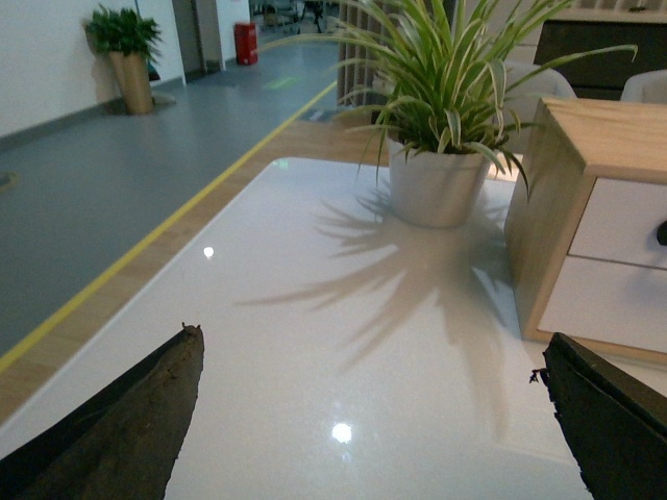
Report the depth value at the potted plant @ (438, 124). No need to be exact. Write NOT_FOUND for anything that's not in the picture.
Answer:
~58 cm
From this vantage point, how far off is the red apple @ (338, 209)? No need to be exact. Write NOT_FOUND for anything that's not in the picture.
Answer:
NOT_FOUND
